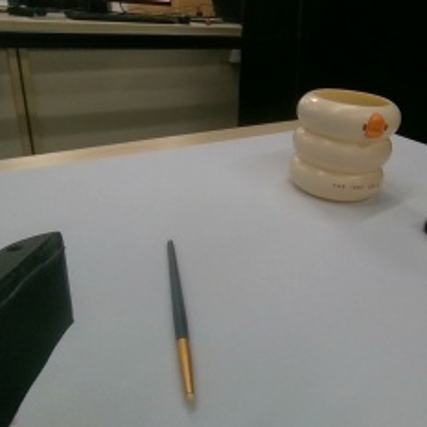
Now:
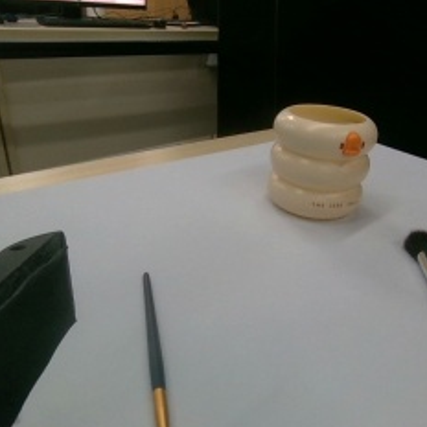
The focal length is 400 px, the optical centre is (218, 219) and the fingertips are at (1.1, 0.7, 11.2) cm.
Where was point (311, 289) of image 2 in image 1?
[332, 264]
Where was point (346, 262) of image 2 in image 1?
[367, 243]
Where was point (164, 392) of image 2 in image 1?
[188, 342]
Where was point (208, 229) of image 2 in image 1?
[230, 206]
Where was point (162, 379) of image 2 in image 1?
[185, 332]
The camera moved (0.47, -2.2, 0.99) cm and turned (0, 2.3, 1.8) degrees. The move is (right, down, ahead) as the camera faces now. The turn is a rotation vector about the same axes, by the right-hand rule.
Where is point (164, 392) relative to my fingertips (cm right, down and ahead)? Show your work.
Match in image 1: (188, 342)
Lens distortion: small
With the camera's turn undone = (188, 342) rotated by (0, -2.3, -1.8) degrees = (176, 344)
Parallax in y = 344 - 392 = -48 px
Pixels from centre = 344 - 219 = 125 px
Depth = (focal length * move down - pixels from centre * move ahead) / parallax = (400 * (-2.2) - 125 * 0.99) / (-48) = (-880 - 123.75) / (-48) = -1003.75 / (-48) = 20.9 cm
Right of the camera = (x - centre x) * depth / focal length = (164 - 218) * 20.9 / 400 = -2.8 cm
Down from the camera = (y - centre y) * depth / focal length = (392 - 219) * 20.9 / 400 = 9.0 cm
From the fingertips = (right, down, depth) - fingertips = (-2.8, 9.0, 20.9) - (1.1, 0.7, 11.2) = (-3.9, 8.3, 9.7) cm
Is that point where the fingertips would close? no
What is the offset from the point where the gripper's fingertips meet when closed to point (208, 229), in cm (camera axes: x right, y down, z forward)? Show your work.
Match in image 1: (230, 206)
Lens distortion: small
With the camera's turn undone = (230, 206) rotated by (0, -2.3, -1.8) degrees = (214, 206)
Parallax in y = 206 - 229 = -23 px
Pixels from centre = 206 - 219 = -13 px
Depth = (focal length * move down - pixels from centre * move ahead) / parallax = (400 * (-2.2) - (-13) * 0.99) / (-23) = (-880 - (-12.87)) / (-23) = -867.13 / (-23) = 37.7 cm
Right of the camera = (x - centre x) * depth / focal length = (208 - 218) * 37.7 / 400 = -0.9 cm
Down from the camera = (y - centre y) * depth / focal length = (229 - 219) * 37.7 / 400 = 0.9 cm
From the fingertips = (right, down, depth) - fingertips = (-0.9, 0.9, 37.7) - (1.1, 0.7, 11.2) = (-2.0, 0.2, 26.5) cm
Is that point where the fingertips would close? no
